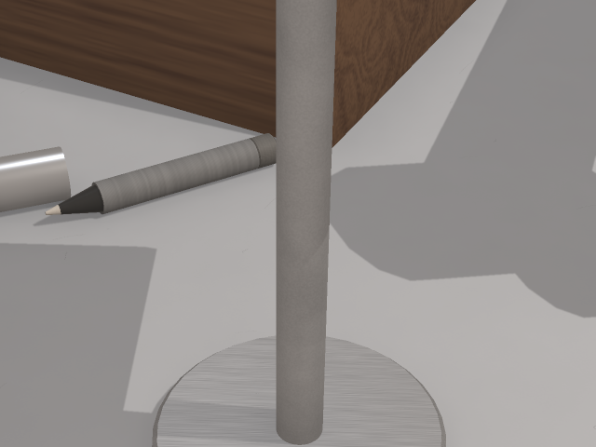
**Camera-to-marker at (171,177) range? Tell me briefly.**
58.5 centimeters from the camera.

**How much distance separates the camera from point (178,125)? Answer in a sentence.**
That's 65.1 centimeters.

**camera-to-point (488,84) minus camera-to-point (338,187)? Answer in a sentence.**
Point (488,84) is farther by 9.1 centimeters.

